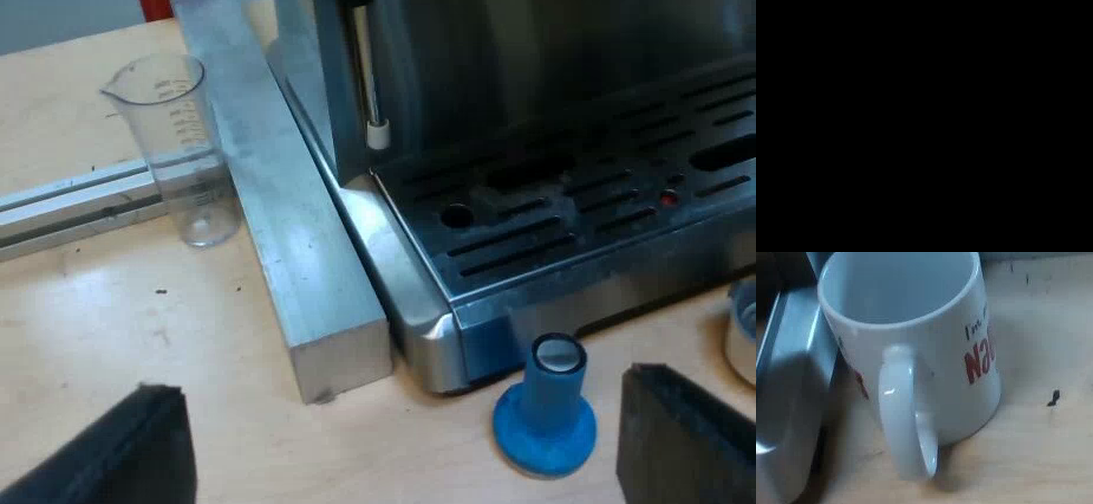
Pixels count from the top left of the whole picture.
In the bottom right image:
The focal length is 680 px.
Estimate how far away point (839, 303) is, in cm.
34.8
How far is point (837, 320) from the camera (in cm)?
32.3
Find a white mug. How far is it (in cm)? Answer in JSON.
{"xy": [916, 329], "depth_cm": 31.5}
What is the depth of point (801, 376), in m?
0.366
